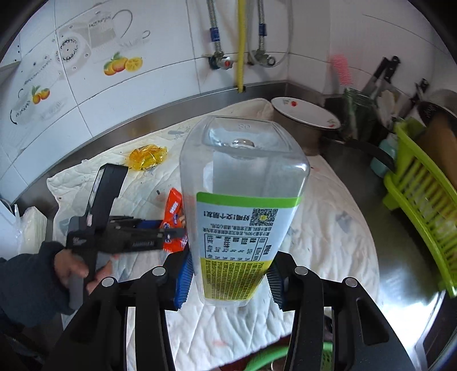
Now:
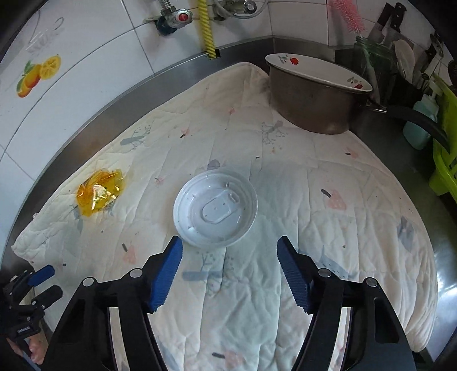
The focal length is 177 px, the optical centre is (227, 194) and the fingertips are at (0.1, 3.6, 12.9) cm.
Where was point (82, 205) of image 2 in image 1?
[134, 161]
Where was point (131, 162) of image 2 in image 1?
[171, 147]
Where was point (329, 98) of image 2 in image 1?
[302, 131]
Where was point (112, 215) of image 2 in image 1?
[152, 174]
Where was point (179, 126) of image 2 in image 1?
[208, 132]
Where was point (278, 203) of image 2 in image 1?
[256, 186]
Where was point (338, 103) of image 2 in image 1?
[308, 134]
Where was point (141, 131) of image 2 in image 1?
[183, 129]
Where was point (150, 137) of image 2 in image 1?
[188, 134]
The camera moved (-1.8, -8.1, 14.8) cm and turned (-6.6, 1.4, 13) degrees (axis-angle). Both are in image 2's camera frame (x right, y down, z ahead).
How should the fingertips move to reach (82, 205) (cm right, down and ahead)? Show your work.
In image 1: (134, 161)
Lens distortion: too large to triangulate
Estimated depth ≈ 21.3 cm
Right of the camera ≈ -23.4 cm
Down from the camera ≈ 1.8 cm
From the fingertips = (right, down, depth) - fingertips = (-23.4, 1.8, 21.3) - (0.1, 3.6, 12.9) = (-23.5, -1.8, 8.4) cm
Between the fingers? no
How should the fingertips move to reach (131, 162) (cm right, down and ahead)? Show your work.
In image 1: (171, 147)
Lens distortion: too large to triangulate
Estimated depth ≈ 29.3 cm
Right of the camera ≈ -18.1 cm
Down from the camera ≈ -6.0 cm
From the fingertips = (right, down, depth) - fingertips = (-18.1, -6.0, 29.3) - (0.1, 3.6, 12.9) = (-18.2, -9.6, 16.4) cm
Between the fingers? no
